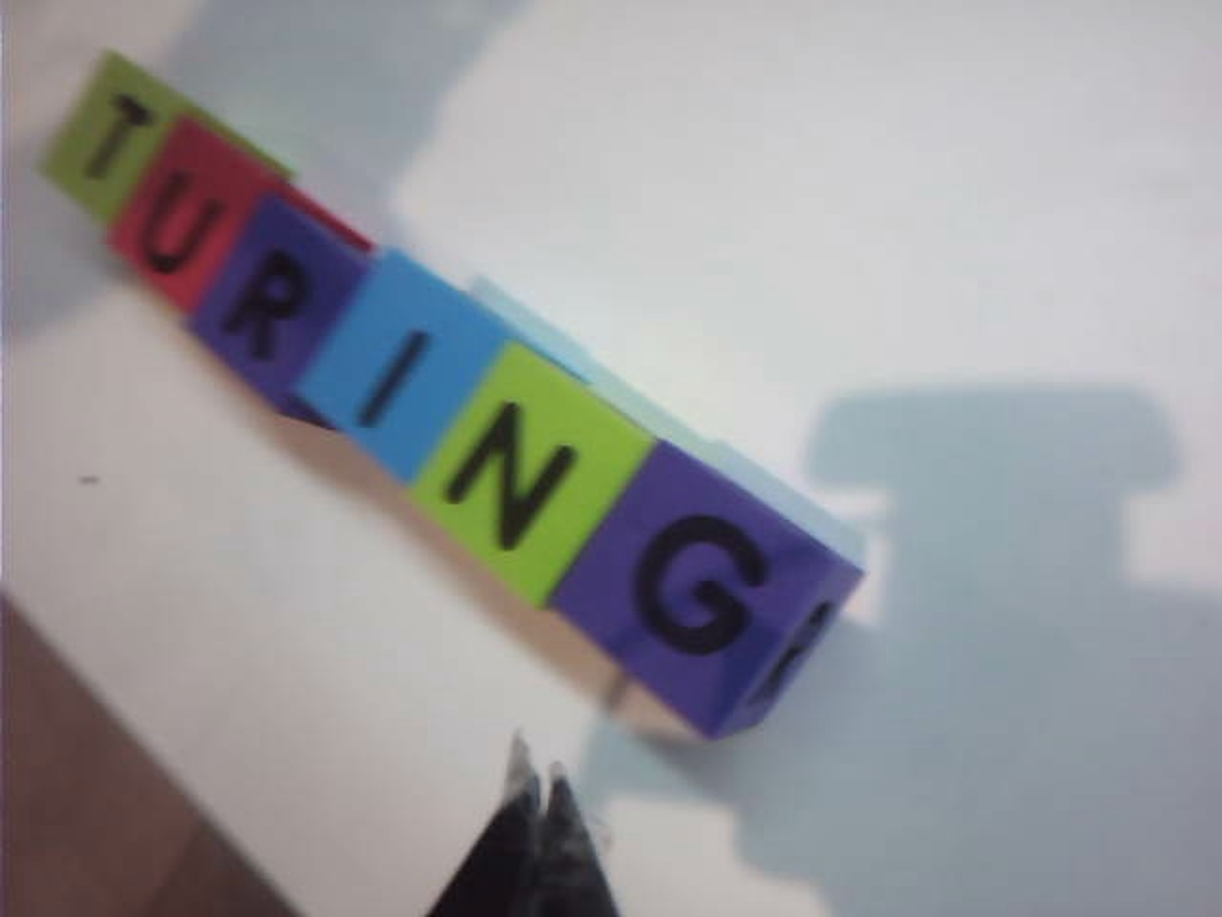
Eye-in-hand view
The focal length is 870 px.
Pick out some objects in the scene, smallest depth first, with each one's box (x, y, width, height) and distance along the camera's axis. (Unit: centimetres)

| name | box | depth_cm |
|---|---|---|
| purple letter block | [550, 441, 311, 296] | 19.6 |
| green letter block | [411, 342, 242, 264] | 21.6 |
| blue letter block | [296, 250, 214, 233] | 23.6 |
| purple letter block | [191, 195, 178, 227] | 25.6 |
| red letter block | [109, 118, 175, 193] | 27.6 |
| green letter block | [42, 52, 246, 173] | 29.4 |

